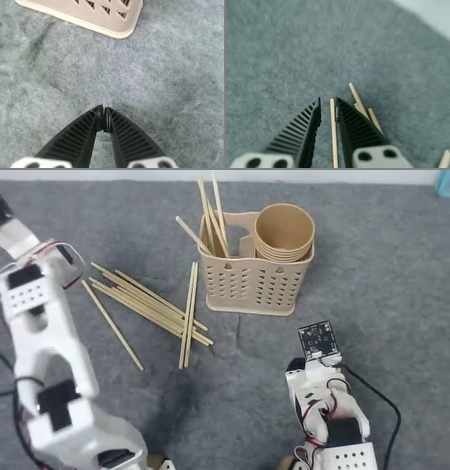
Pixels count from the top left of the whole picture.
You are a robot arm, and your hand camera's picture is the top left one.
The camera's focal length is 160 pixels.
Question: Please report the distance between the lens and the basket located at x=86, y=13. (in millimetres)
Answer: 165 mm

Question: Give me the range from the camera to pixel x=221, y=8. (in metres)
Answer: 0.205 m

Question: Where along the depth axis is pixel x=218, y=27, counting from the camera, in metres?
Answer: 0.196 m

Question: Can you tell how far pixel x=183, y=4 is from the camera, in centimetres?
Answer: 20.4 cm

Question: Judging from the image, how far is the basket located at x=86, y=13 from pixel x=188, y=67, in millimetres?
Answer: 123 mm

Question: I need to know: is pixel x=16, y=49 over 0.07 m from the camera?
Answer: yes

